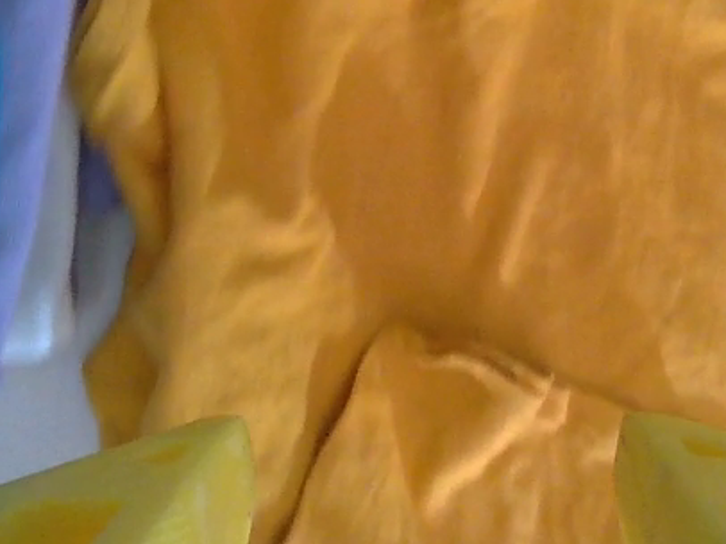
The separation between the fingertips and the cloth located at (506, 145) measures 13.8 centimeters.
